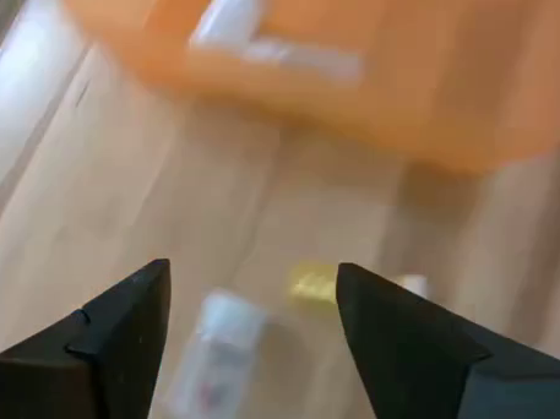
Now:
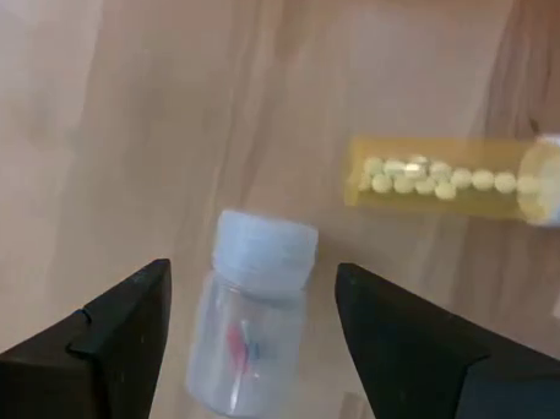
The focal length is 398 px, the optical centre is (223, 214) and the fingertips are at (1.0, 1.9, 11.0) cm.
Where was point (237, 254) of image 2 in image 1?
[212, 317]
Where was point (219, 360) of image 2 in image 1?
[186, 404]
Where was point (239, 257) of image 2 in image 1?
[214, 320]
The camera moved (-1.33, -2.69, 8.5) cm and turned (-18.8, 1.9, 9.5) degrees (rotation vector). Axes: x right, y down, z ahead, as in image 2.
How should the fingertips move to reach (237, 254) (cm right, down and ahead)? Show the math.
Same point in image 1: (212, 317)
Lens distortion: small
Corrected for the turn = (212, 317) rotated by (18.8, -1.9, -9.5) degrees = (205, 186)
Disparity in y = 186 − 254 = -68 px
Pixels from centre = 186 − 214 = -28 px
Depth = (focal length × move down − pixels from centre × move ahead) ÷ disparity = (398 × (-2.69) − (-28) × 8.5) ÷ (-68) = (-1070.62 − (-238)) ÷ (-68) = -832.62 ÷ (-68) = 12.2 cm
Right of the camera = (x − centre x) × depth ÷ focal length = (237 − 223) × 12.2 ÷ 398 = 0.4 cm
Down from the camera = (y − centre y) × depth ÷ focal length = (254 − 214) × 12.2 ÷ 398 = 1.2 cm
From the fingertips = (right, down, depth) − fingertips = (0.4, 1.2, 12.2) − (1.0, 1.9, 11.0) = (-0.6, -0.7, 1.2) cm
Between the fingers? maybe
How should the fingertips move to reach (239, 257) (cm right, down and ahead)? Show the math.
Same point in image 1: (214, 320)
Lens distortion: small
Corrected for the turn = (214, 320) rotated by (18.8, -1.9, -9.5) degrees = (208, 189)
Disparity in y = 189 − 257 = -68 px
Pixels from centre = 189 − 214 = -25 px
Depth = (focal length × move down − pixels from centre × move ahead) ÷ disparity = (398 × (-2.69) − (-25) × 8.5) ÷ (-68) = (-1070.62 − (-212.5)) ÷ (-68) = -858.12 ÷ (-68) = 12.6 cm
Right of the camera = (x − centre x) × depth ÷ focal length = (239 − 223) × 12.6 ÷ 398 = 0.5 cm
Down from the camera = (y − centre y) × depth ÷ focal length = (257 − 214) × 12.6 ÷ 398 = 1.4 cm
From the fingertips = (right, down, depth) − fingertips = (0.5, 1.4, 12.6) − (1.0, 1.9, 11.0) = (-0.5, -0.5, 1.6) cm
Between the fingers? no
